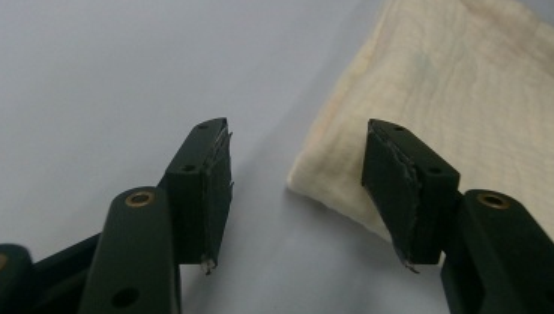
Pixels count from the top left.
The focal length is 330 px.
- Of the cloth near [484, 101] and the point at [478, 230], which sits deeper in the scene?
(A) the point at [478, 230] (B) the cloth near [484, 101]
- B
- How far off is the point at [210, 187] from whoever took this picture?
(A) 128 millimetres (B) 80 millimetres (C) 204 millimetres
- B
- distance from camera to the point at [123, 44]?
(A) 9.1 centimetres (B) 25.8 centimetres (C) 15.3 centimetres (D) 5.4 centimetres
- C
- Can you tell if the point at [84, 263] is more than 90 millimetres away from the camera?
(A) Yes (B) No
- B
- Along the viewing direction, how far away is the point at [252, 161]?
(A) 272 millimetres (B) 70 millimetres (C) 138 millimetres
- C
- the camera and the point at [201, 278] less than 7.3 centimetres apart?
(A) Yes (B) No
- B
